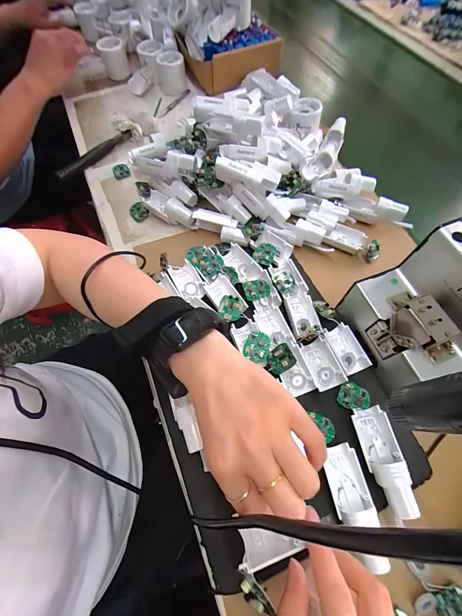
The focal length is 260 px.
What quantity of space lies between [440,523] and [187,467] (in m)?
0.259

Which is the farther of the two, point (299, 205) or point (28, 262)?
point (299, 205)

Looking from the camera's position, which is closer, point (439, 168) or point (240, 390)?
point (240, 390)

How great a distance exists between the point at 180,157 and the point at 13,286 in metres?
0.298

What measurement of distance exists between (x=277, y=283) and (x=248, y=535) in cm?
25.6

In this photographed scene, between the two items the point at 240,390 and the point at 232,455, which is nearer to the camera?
the point at 232,455

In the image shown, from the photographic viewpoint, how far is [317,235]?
383 millimetres

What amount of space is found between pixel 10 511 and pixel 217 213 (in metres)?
0.383

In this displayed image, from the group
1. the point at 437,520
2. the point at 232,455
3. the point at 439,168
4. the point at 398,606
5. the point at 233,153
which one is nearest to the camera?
the point at 232,455

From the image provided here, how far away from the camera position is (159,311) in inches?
8.85

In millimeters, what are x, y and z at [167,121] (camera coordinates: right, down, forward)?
(-136, -397, 559)

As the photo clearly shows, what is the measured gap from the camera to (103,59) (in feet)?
1.987

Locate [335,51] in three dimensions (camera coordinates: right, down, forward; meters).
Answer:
(0.400, -0.985, 1.011)

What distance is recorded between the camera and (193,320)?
0.216m

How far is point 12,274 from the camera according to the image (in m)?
0.226

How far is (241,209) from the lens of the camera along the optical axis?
398mm

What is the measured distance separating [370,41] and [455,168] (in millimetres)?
540

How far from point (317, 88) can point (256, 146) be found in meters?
0.407

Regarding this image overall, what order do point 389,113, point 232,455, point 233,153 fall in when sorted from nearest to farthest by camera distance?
point 232,455 → point 233,153 → point 389,113

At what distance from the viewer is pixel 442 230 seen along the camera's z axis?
0.240m

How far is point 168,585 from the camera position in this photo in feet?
1.349

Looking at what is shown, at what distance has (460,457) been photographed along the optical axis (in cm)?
28.8

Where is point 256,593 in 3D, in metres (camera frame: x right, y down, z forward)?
(0.018, 0.200, 0.184)
